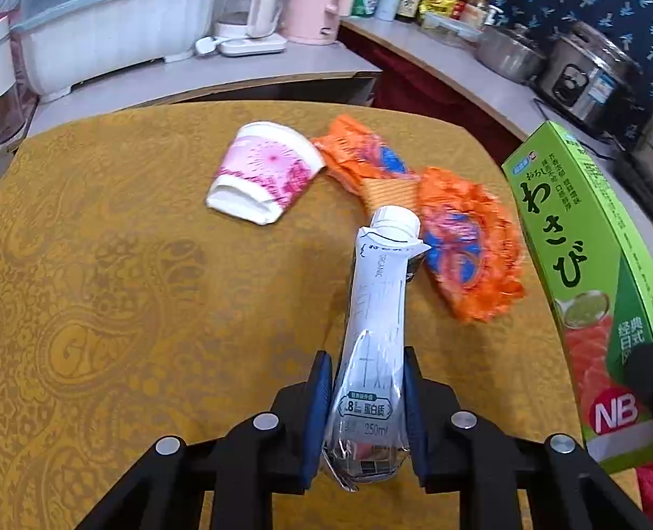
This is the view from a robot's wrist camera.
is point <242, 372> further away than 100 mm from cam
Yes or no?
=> yes
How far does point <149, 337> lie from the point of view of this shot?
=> 198 mm
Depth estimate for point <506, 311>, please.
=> 257 mm
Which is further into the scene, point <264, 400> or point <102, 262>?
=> point <102, 262>
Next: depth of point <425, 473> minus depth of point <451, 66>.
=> -516 mm
